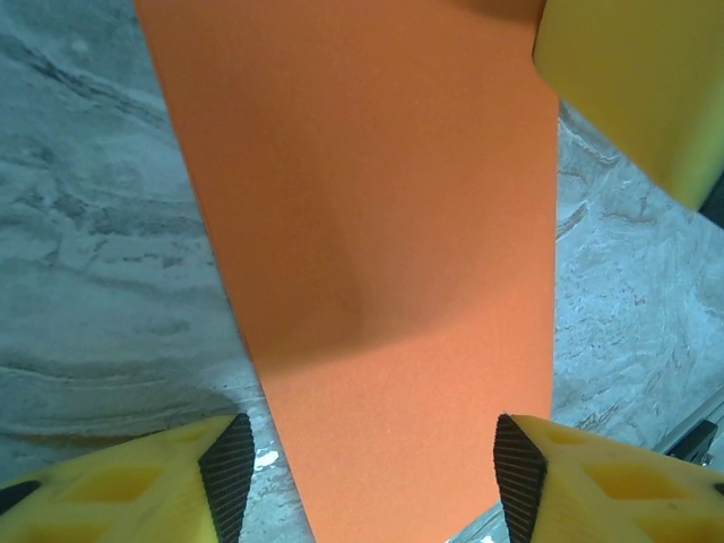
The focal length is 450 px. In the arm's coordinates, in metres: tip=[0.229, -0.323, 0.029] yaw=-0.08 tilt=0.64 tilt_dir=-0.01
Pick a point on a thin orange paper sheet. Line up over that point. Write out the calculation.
Thin orange paper sheet: pixel (368, 141)
Going straight down, the gripper lands at: (329, 396)
Error right in the picture ≈ 0.010 m
Error up in the picture ≈ 0.058 m
Picture right, in the arm's axes = (cos(yaw), sin(yaw)) = (cos(-0.08), sin(-0.08)) = (0.997, -0.080)
Picture up, in the arm's axes = (-sin(yaw), cos(yaw)) = (0.080, 0.997)
Move = error right * picture right + error up * picture up = 0.010 * (0.997, -0.080) + 0.058 * (0.080, 0.997) = (0.015, 0.057) m
Goal = tip + move = (0.229, -0.323) + (0.015, 0.057) = (0.244, -0.266) m
Distance to move = sqrt(0.015^2 + 0.057^2) = 0.059 m
Lined up to begin with (within 0.02 m)? 0.059 >= 0.02, so no
